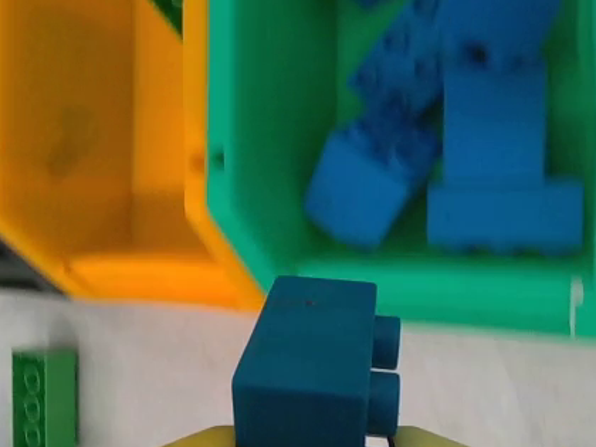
To get to the smaller green brick @ x=46, y=375, which way along the depth axis does the small blue four-stud plastic brick @ x=376, y=162 move, closer to the camera or farther from it?
A: closer
B: farther
Answer: B
To reach the smaller green brick @ x=46, y=375, which vertical direction in the picture must the small blue four-stud plastic brick @ x=376, y=162 travel?
A: up
B: down
Answer: B
Is the smaller green brick @ x=46, y=375 sitting left or right of the small blue four-stud plastic brick @ x=376, y=162 in the photo?
A: right
B: left
Answer: B
Based on the photo, is the small blue four-stud plastic brick @ x=376, y=162 narrow enough to grip with fingers that open to 50 mm?
A: Yes
B: No
Answer: A
